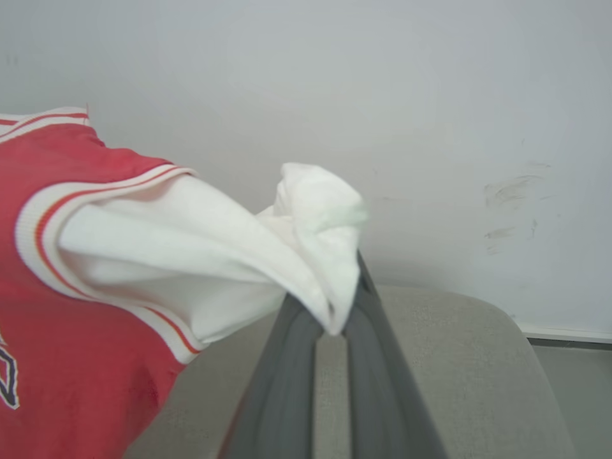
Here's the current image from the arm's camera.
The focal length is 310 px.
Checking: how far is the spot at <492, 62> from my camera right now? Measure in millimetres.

347 mm

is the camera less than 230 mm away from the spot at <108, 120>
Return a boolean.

false

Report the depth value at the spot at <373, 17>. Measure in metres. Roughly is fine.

0.34 m

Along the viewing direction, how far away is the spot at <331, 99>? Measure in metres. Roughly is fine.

0.40 m

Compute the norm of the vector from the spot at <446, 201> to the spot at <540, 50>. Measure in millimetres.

225 mm

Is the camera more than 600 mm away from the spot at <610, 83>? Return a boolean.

false

